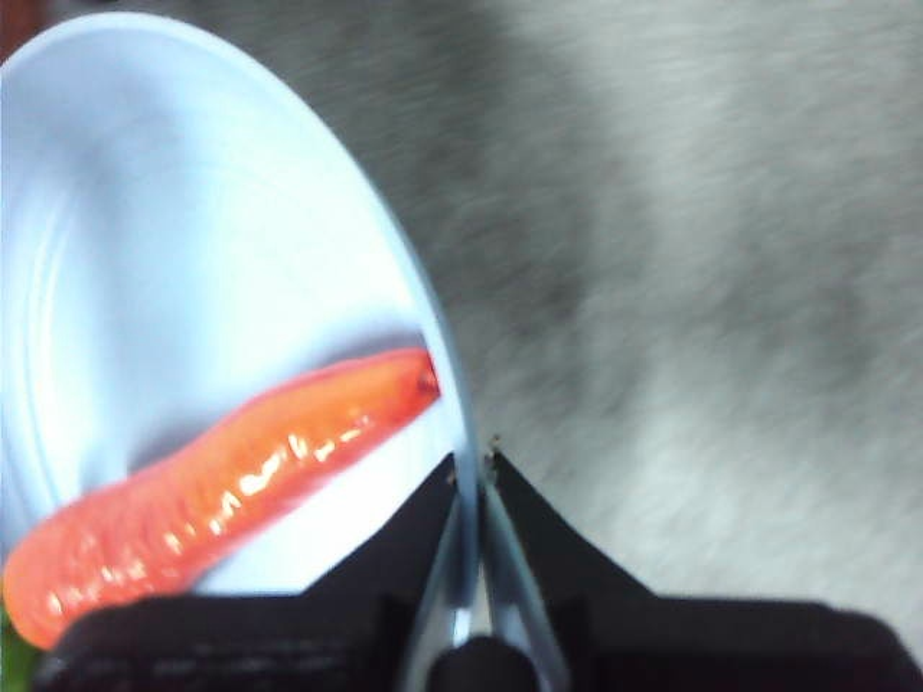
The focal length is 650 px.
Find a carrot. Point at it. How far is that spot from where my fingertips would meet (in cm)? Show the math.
Where the fingertips would meet: at (478, 500), depth ≈ 12.3 cm
Carrot: at (146, 534), depth ≈ 16.1 cm
Forward = object depth - fingertip depth = 16.1 - 12.3 = 3.8 cm
Right of the fingertips ≈ -8.1 cm
Down from the fingertips ≈ 1.7 cm
Straight-line distance = √(forward² + right² + down²) = √(3.8² + (-8.1)² + 1.7²) = 9.1 cm
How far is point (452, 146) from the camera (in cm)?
17.9
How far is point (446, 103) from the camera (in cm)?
17.8
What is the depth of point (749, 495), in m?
0.151
